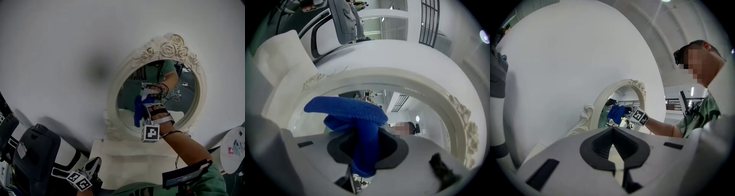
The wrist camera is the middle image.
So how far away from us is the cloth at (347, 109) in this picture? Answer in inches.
Somewhere near 3.0 inches.
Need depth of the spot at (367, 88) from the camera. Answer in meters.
Roughly 0.195 meters.
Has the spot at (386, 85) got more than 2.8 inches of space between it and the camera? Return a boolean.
true
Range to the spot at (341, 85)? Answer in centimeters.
Roughly 18.6 centimeters from the viewpoint.
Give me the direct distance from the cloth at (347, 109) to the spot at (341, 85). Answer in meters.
The distance is about 0.138 meters.
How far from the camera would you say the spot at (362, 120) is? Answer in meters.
0.082 meters, roughly.
